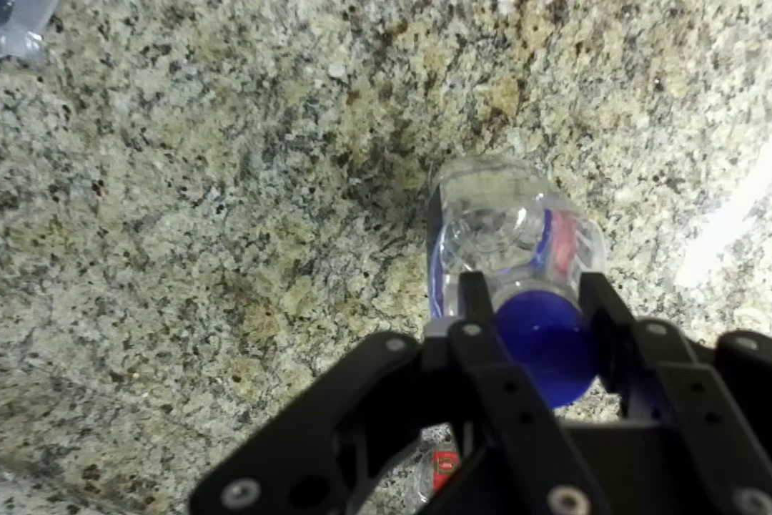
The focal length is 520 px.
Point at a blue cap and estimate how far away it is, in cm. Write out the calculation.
Location: (542, 331)
Edges: (515, 295), (588, 388)
Size in the image = sqrt((588 - 515)^2 + (388 - 295)^2) = 118 px
Real size ≈ 3.3 cm
Distance from the camera = focal length * real size / size in the image = 520 * 3.3 / 118 = 14.5 cm
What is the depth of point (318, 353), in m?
0.37
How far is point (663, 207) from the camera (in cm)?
34.7
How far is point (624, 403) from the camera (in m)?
0.13
